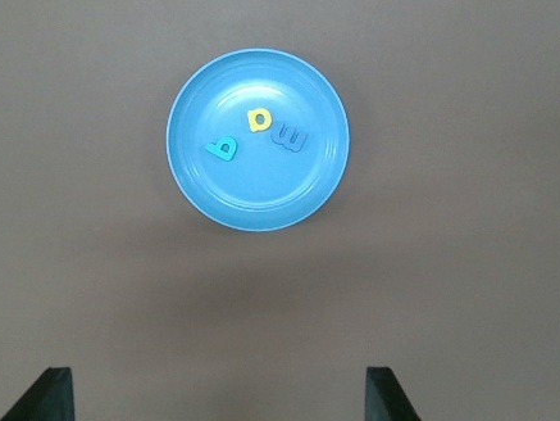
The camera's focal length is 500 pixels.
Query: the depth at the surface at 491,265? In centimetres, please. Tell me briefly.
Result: Roughly 60.6cm.
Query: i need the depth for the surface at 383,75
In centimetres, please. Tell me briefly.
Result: The depth is 55.1cm.
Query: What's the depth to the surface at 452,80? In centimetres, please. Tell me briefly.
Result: It's about 55.7cm away.
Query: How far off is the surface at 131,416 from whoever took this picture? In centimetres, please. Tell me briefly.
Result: About 62.1cm.
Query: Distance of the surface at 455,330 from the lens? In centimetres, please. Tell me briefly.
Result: About 62.1cm.
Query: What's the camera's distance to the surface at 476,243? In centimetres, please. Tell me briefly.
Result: Somewhere near 59.9cm.
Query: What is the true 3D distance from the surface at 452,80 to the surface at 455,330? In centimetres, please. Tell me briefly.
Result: About 29.8cm apart.
